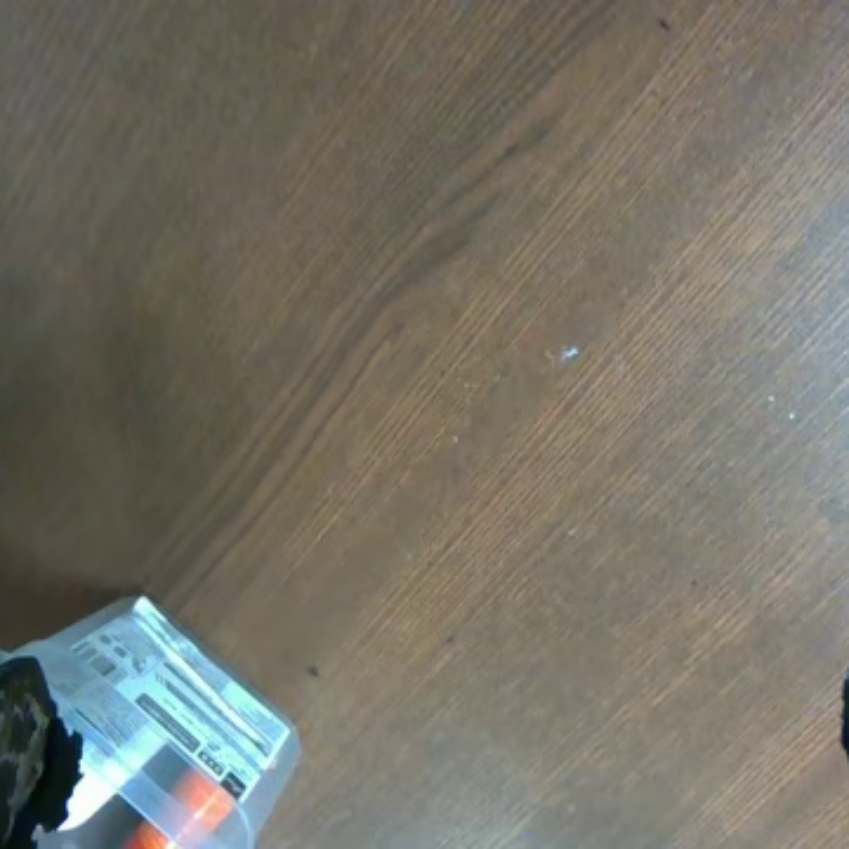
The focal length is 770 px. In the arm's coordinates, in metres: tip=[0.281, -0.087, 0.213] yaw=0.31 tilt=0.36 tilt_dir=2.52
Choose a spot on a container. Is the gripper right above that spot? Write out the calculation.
Container: at (194, 746)
Where the gripper would land: (542, 432)
Gap right in the image ≈ -0.126 m
Gap up in the image ≈ -0.120 m
Image right, in the arm's axes = (cos(yaw), sin(yaw)) = (cos(0.31), sin(0.31)) = (0.952, 0.305)
Image up, in the arm's axes = (-sin(yaw), cos(yaw)) = (-0.305, 0.952)
Move = gap right × image right + gap up × image up = -0.126 × (0.952, 0.305) + (-0.120) × (-0.305, 0.952) = (-0.083, -0.153) m
Target = tip + move = (0.281, -0.087) + (-0.083, -0.153) = (0.198, -0.240) m
Distance to move = √((-0.083)² + (-0.153)²) = 0.174 m
Lined up (within 0.02 m)? 0.174 ≥ 0.02, so no
